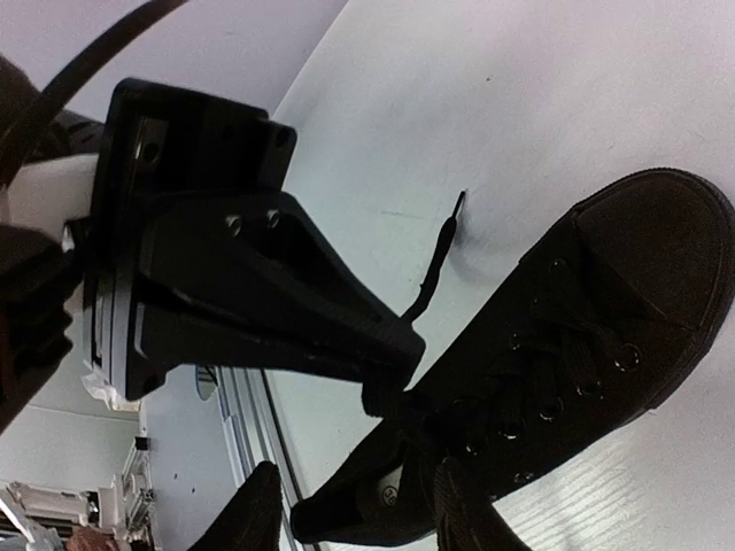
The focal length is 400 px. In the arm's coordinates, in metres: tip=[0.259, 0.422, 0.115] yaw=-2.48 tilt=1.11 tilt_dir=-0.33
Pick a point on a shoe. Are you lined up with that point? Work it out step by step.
Shoe: at (609, 312)
Going straight down, the gripper lands at: (494, 453)
Error right in the picture ≈ 0.050 m
Error up in the picture ≈ 0.045 m
Picture right, in the arm's axes = (cos(yaw), sin(yaw)) = (cos(-2.48), sin(-2.48)) = (-0.789, -0.614)
Picture up, in the arm's axes = (-sin(yaw), cos(yaw)) = (0.614, -0.789)
Move = error right · picture right + error up · picture up = 0.050 · (-0.789, -0.614) + 0.045 · (0.614, -0.789) = (-0.012, -0.066) m
Target = tip + move = (0.259, 0.422) + (-0.012, -0.066) = (0.247, 0.356) m
Distance to move = √((-0.012)² + (-0.066)²) = 0.067 m
Lined up (within 0.02 m)? 0.067 ≥ 0.02, so no
